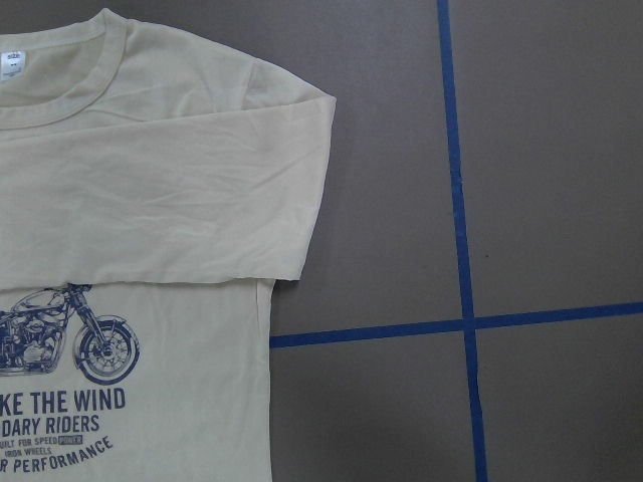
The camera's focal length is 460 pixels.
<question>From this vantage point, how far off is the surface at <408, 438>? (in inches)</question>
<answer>It's roughly 15.4 inches from the lens.</answer>
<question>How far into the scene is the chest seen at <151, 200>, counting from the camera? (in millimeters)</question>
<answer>Roughly 385 millimeters.</answer>
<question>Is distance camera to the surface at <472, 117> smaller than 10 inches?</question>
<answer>No</answer>
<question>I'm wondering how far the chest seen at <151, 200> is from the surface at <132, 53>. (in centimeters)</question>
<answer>Just about 12.7 centimeters.</answer>
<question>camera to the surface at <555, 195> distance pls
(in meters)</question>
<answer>The surface at <555, 195> sits about 0.409 meters away.</answer>
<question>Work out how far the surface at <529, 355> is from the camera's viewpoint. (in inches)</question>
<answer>Its depth is about 15.8 inches.</answer>
